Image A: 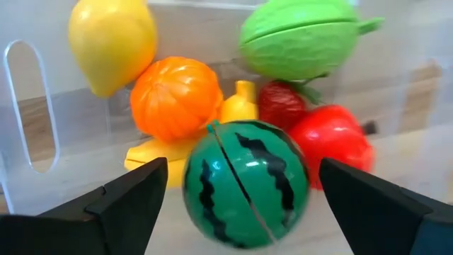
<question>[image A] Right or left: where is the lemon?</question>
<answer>left</answer>
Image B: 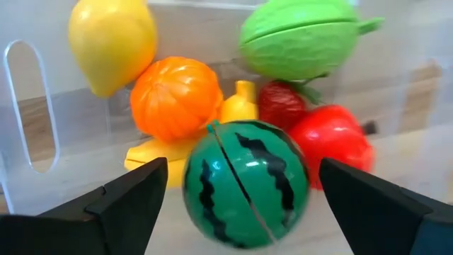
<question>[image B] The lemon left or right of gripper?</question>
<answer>left</answer>
